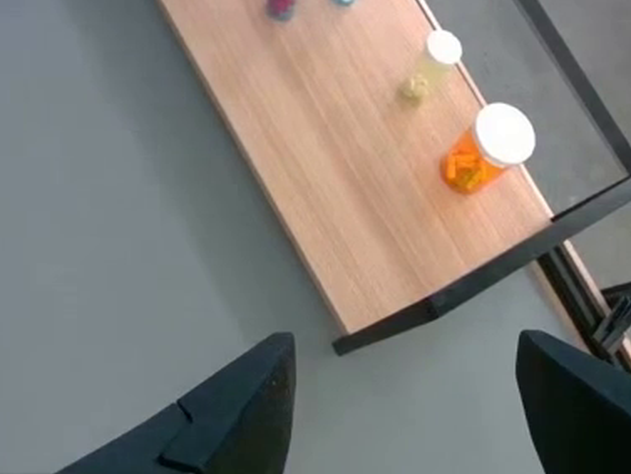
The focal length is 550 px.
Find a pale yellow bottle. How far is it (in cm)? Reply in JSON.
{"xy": [441, 56], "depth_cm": 37.4}
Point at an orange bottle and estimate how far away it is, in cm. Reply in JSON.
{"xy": [492, 148], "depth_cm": 36.1}
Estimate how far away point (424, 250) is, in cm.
39.9
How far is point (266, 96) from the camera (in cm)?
39.5
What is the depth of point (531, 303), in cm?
46.2
